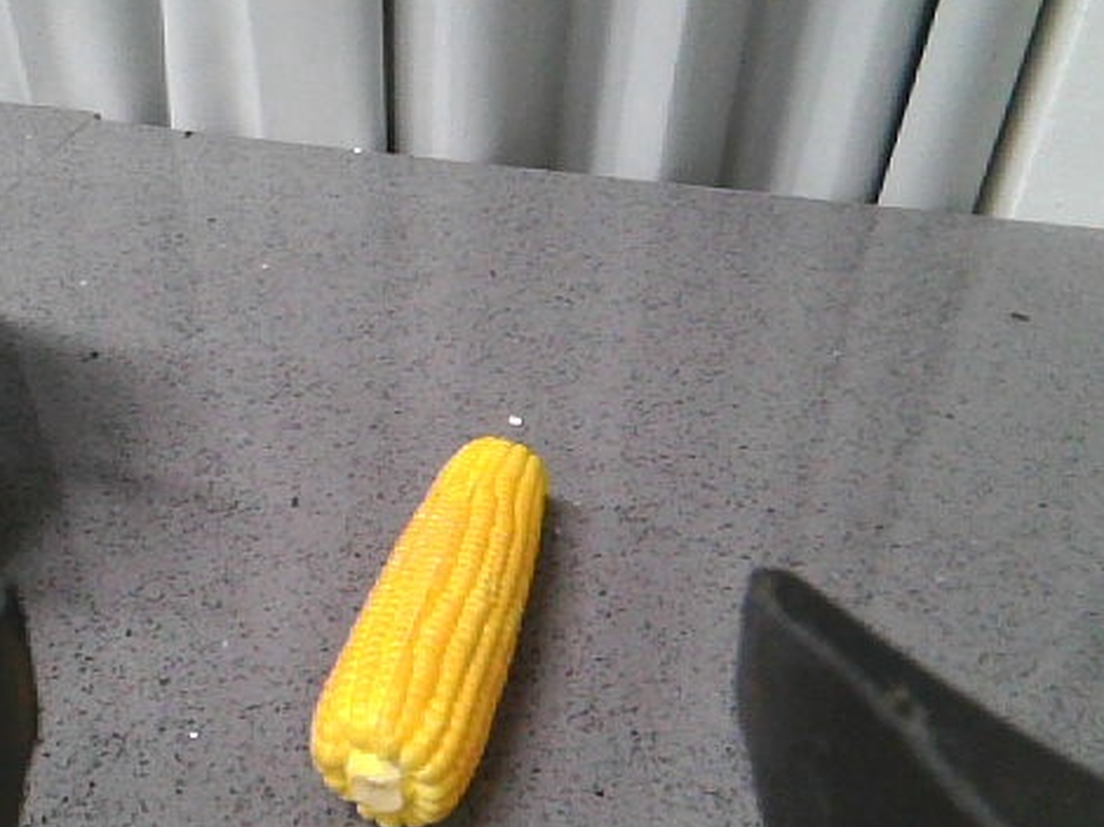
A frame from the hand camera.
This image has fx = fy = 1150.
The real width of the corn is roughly 5.1 cm.
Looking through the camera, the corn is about 35.4 cm away.
